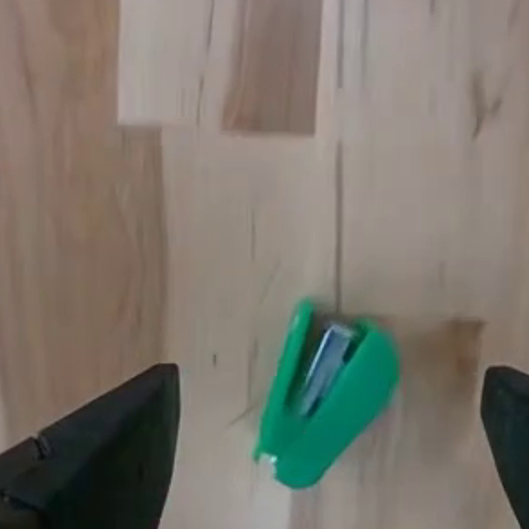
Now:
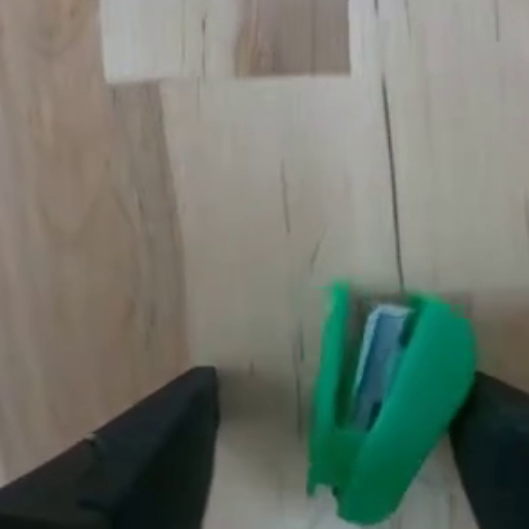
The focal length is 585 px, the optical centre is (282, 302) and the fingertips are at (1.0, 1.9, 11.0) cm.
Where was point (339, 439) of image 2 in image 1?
[284, 423]
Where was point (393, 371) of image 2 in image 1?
[335, 376]
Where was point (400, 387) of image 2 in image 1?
[338, 389]
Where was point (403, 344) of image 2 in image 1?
[347, 357]
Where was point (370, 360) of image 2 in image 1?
[318, 365]
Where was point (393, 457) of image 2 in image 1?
[323, 441]
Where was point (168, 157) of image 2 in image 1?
[163, 188]
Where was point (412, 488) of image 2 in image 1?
[334, 465]
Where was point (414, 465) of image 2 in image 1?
[338, 448]
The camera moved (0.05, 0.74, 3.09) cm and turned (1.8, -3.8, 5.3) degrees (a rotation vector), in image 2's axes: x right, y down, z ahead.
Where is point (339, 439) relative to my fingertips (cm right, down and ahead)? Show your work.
Same point in image 1: (284, 423)
Lens distortion: small
Corrected for the turn = (284, 423) rotated by (-1.8, 3.8, -5.3) degrees = (335, 440)
Shift in x = 335 − 339 = -4 px, too small to triangulate
Depth by eye ≈ 10.3 cm
Right of the camera = (x − centre x) × depth ÷ focal length = (339 − 282) × 10.3 ÷ 585 = 1.0 cm
Down from the camera = (y − centre y) × depth ÷ focal length = (439 − 302) × 10.3 ÷ 585 = 2.4 cm
From the fingertips = (right, down, depth) − fingertips = (1.0, 2.4, 10.3) − (1.0, 1.9, 11.0) = (0.0, 0.5, -0.7) cm
Is that point where the fingertips would close? yes
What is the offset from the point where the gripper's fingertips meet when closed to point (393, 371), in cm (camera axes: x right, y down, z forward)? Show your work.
Same point in image 1: (335, 376)
Lens distortion: small
Corrected for the turn = (335, 376) rotated by (-1.8, 3.8, -5.3) degrees = (382, 388)
Shift in y = 388 − 371 = 17 px
Pixels from centre = 388 − 302 = 86 px
Depth = (focal length × move down − pixels from centre × move ahead) ÷ shift = (585 × 0.74 − 86 × 3.09) ÷ 17 = (432.9 − 265.74) ÷ 17 = 167.16 ÷ 17 = 9.8 cm
Right of the camera = (x − centre x) × depth ÷ focal length = (393 − 282) × 9.8 ÷ 585 = 1.9 cm
Down from the camera = (y − centre y) × depth ÷ focal length = (371 − 302) × 9.8 ÷ 585 = 1.2 cm
From the fingertips = (right, down, depth) − fingertips = (1.9, 1.2, 9.8) − (1.0, 1.9, 11.0) = (0.9, -0.7, -1.2) cm
Is that point where the fingertips would close? maybe
